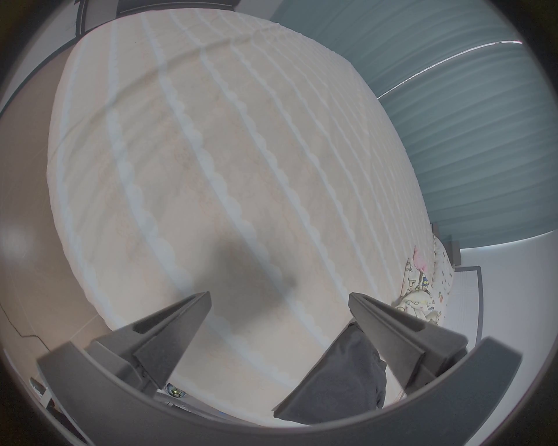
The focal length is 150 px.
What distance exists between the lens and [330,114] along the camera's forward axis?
0.921ft

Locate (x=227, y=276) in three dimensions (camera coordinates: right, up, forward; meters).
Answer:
(-0.048, -0.051, 0.134)

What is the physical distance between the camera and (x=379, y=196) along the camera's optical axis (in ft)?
1.098

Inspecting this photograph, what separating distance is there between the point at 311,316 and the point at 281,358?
0.066 m

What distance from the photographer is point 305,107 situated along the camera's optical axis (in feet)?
0.785

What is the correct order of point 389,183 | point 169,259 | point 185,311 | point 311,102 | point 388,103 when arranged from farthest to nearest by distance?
point 388,103 → point 389,183 → point 311,102 → point 169,259 → point 185,311

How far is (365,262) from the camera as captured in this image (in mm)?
259

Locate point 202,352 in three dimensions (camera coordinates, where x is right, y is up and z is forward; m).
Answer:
(-0.071, -0.122, 0.106)

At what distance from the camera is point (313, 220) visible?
202 mm

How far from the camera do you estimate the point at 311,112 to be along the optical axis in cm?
24.6

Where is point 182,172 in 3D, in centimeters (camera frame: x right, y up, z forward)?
(-9.1, 4.8, 12.6)

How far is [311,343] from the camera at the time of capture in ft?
0.559

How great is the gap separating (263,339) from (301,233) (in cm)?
13.2

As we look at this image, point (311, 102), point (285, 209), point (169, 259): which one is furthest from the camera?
point (311, 102)

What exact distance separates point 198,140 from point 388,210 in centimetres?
44.7

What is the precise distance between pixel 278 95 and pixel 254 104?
6.6 centimetres

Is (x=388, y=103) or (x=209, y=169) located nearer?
(x=209, y=169)

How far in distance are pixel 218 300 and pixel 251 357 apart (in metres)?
0.078

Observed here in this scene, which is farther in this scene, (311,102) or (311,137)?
(311,102)

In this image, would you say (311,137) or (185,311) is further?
(311,137)

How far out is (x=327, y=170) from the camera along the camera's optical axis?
0.236 metres

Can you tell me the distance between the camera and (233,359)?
0.391ft

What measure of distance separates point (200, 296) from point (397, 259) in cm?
47.6
